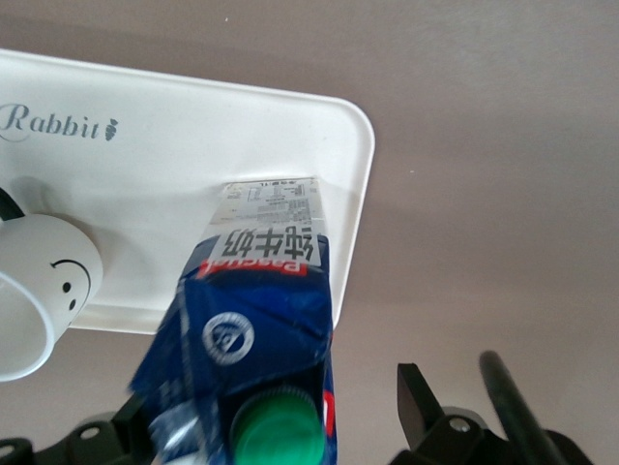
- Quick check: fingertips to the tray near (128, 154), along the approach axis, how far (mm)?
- About 127 mm.
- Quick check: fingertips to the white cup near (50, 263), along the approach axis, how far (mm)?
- About 90 mm.
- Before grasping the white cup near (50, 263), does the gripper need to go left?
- yes
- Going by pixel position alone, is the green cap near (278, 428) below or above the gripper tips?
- In the image, the green cap near (278, 428) is below the gripper tips.
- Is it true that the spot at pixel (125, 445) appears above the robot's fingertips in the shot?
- No.
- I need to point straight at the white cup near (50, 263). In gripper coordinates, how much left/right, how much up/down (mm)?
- Move 163 mm left and 30 mm up.
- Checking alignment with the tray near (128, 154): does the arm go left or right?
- From what I can see, left.
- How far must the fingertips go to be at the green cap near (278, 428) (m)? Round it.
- Distance is 0.06 m.
